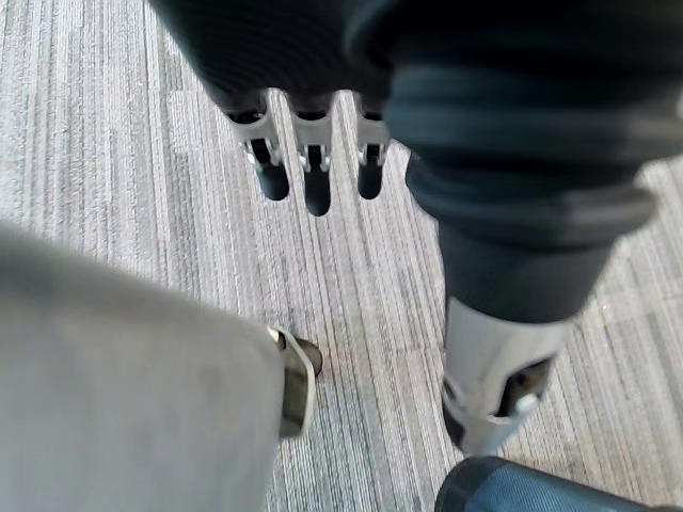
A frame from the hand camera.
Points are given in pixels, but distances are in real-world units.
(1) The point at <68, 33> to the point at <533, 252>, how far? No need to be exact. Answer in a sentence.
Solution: The distance of the point at <68, 33> from the point at <533, 252> is about 71 centimeters.
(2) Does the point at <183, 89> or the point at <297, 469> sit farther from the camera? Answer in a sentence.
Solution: Between the point at <183, 89> and the point at <297, 469>, the greater distance from the camera belongs to the point at <183, 89>.
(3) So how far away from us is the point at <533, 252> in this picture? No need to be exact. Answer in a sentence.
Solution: The distance between the lens and the point at <533, 252> is 5 centimeters.
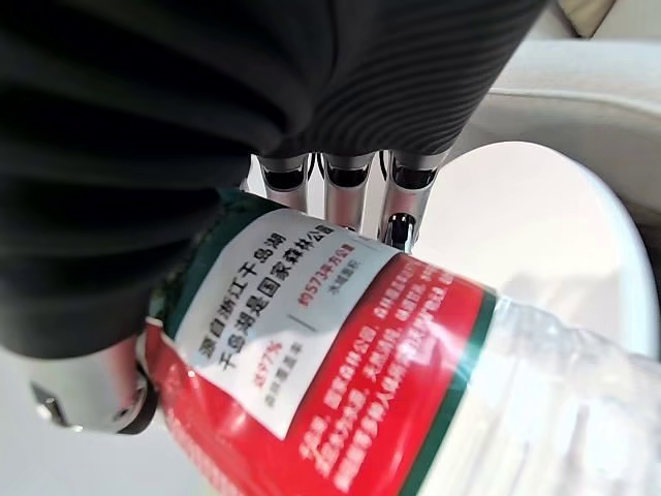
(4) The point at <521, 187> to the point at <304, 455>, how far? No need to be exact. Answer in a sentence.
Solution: The distance of the point at <521, 187> from the point at <304, 455> is about 30 centimeters.
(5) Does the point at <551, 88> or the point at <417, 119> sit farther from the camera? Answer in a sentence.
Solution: Between the point at <551, 88> and the point at <417, 119>, the greater distance from the camera belongs to the point at <551, 88>.
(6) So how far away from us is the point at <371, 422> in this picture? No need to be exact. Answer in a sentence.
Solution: The distance between the lens and the point at <371, 422> is 6 centimeters.
